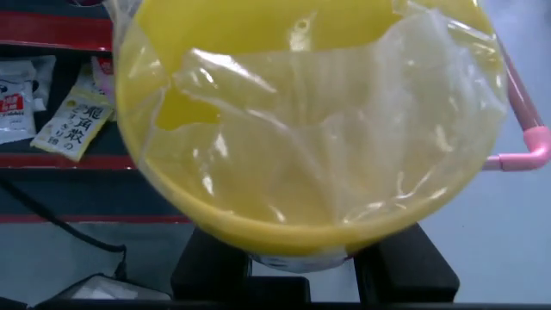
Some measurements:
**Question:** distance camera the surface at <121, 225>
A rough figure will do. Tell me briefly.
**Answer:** It's about 113 cm away.

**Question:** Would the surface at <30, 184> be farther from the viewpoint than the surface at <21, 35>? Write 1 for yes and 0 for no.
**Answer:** 1

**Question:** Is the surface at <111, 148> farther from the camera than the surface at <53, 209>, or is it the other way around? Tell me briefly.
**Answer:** The surface at <53, 209> is farther.

